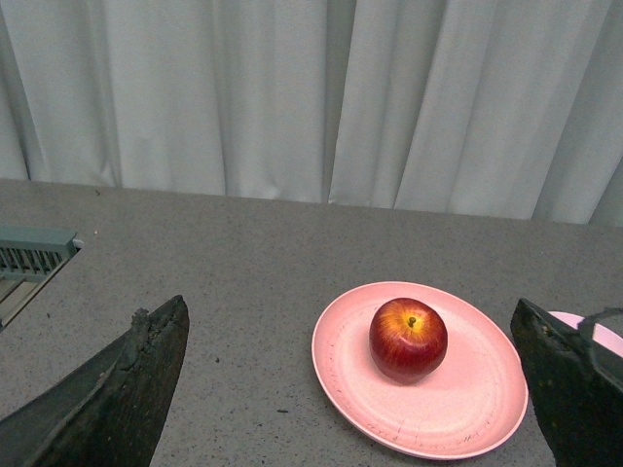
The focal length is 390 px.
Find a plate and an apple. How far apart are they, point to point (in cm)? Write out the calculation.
Plate: pixel (459, 413), depth ≈ 38.5 cm
Apple: pixel (407, 330), depth ≈ 38.6 cm
Offset in the image plane ≈ 9.8 cm
Depth offset = 38.6 - 38.5 = 0.1 cm
Straight-line distance = √(offset in the image plane² + depth offset²) = √(9.8² + 0.1²) = 9.8 cm
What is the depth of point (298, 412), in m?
0.38
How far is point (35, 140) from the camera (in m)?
0.75
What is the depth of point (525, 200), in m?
0.73
